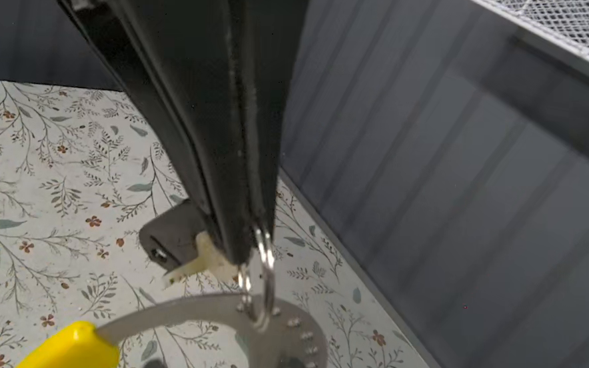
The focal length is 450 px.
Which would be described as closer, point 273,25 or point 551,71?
point 273,25

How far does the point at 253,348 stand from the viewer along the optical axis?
12.1cm

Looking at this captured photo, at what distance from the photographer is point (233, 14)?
84 millimetres

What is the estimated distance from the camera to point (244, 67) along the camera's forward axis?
0.087 m

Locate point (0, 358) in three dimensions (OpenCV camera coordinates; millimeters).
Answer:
(-235, 130, 343)

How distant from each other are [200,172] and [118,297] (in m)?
0.386

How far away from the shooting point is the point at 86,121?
62.2 centimetres

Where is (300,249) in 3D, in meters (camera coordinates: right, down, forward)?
(0.003, 0.079, 0.632)

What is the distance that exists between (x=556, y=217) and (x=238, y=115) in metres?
0.514

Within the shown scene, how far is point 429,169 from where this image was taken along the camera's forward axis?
0.619 metres

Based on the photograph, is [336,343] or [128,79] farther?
[336,343]

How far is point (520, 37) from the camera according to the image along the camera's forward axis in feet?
1.738

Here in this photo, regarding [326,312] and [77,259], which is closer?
[77,259]

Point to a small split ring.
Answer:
(266,285)

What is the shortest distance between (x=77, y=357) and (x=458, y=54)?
57.1cm

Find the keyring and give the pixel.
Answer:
[184, 312]

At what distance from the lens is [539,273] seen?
53.7 cm

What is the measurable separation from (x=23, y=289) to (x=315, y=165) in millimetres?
483

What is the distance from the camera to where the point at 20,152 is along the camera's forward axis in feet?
1.680
